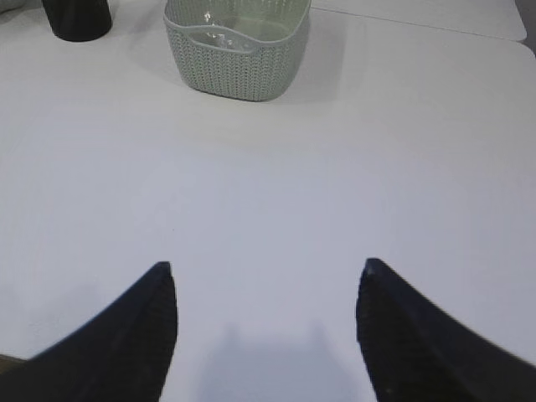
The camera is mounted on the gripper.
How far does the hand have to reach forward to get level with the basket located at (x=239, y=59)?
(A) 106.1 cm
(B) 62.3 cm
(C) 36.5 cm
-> C
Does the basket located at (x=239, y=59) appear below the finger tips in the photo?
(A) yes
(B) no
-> B
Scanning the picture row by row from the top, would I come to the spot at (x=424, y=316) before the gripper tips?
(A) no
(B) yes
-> A
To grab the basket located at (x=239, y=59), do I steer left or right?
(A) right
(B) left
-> B
